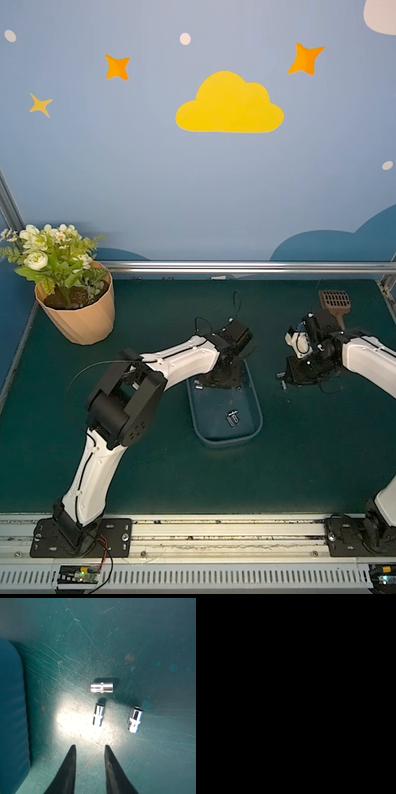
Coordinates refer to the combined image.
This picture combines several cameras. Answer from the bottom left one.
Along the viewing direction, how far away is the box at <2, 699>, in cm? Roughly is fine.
11 centimeters
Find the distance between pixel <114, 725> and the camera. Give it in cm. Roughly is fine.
15 centimeters
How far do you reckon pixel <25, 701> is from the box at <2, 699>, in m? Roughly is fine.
0.05 meters
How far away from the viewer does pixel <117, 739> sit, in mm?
149 millimeters
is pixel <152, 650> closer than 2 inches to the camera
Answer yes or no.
No
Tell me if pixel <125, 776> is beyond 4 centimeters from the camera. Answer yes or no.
Yes
